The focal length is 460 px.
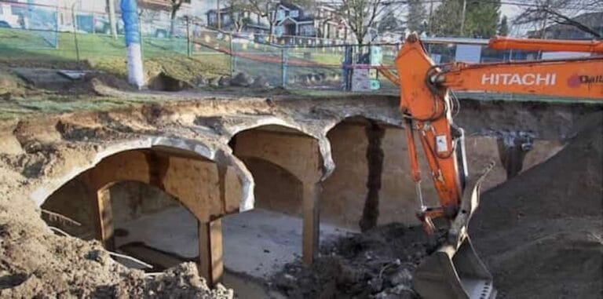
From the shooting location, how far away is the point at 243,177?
7.96m

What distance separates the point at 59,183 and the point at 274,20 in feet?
101

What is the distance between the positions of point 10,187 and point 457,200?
20.0 feet

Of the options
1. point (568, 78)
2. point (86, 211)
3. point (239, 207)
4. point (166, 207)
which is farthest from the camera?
point (166, 207)

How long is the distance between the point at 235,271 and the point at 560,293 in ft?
22.6

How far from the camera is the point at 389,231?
1269cm

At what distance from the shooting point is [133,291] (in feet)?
12.0

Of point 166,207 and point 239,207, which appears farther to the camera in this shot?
point 166,207

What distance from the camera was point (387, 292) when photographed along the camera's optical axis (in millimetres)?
8766

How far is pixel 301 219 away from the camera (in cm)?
1483

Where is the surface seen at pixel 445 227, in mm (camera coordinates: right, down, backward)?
(3458, 1866, -10961)

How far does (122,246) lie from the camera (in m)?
12.1

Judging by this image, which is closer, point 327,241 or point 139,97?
point 139,97

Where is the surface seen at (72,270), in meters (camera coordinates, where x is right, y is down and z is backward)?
(-1.91, 1.01, -3.82)

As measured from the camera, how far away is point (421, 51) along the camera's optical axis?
695 centimetres

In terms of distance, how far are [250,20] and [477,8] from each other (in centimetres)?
1934

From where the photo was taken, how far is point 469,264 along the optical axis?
7277 mm

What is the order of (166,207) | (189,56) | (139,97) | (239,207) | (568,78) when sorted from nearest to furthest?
(568,78), (239,207), (139,97), (166,207), (189,56)

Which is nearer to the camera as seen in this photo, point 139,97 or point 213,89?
point 139,97

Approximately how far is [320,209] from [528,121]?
6606mm

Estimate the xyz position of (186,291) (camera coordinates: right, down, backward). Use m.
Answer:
(-0.95, 1.17, -3.76)

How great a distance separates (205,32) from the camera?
77.6 feet

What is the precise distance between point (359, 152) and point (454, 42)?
4.47 metres
